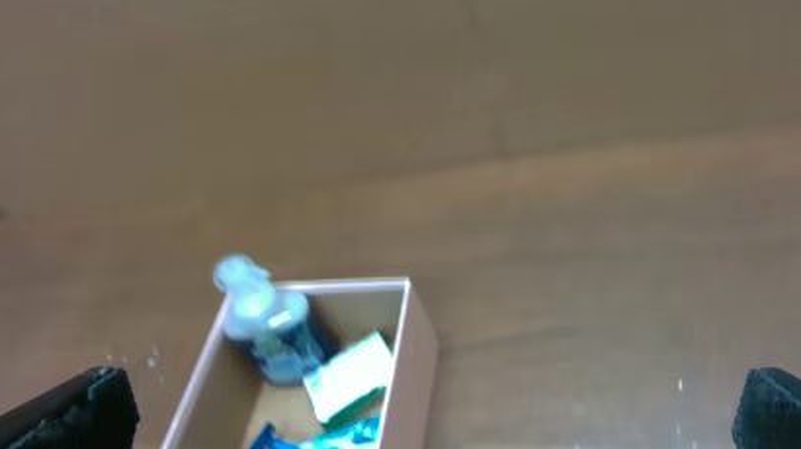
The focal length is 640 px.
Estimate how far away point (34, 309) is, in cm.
83.7
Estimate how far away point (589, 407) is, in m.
0.547
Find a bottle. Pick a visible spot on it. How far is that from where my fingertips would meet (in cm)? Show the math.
Where the fingertips would meet: pixel (424, 406), depth ≈ 9.5 cm
Bottle: pixel (272, 328), depth ≈ 57.2 cm
Forward = object depth - fingertip depth = 57.2 - 9.5 = 47.7 cm
Right of the fingertips ≈ -13.8 cm
Down from the fingertips ≈ 10.6 cm
Total distance = √(forward² + right² + down²) = √(47.7² + (-13.8)² + 10.6²) = 50.8 cm
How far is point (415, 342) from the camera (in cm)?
56.1
